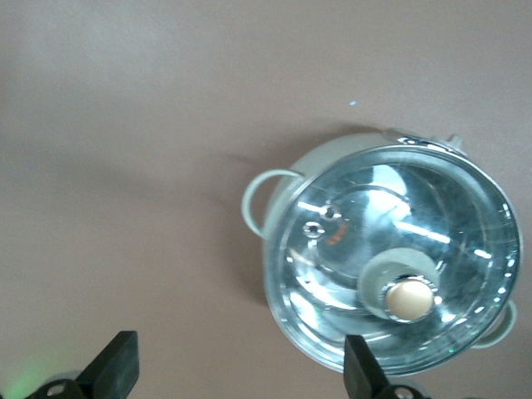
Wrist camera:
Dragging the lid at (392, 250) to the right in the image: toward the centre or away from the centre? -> Away from the centre
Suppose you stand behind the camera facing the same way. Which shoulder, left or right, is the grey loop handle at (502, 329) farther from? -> Left
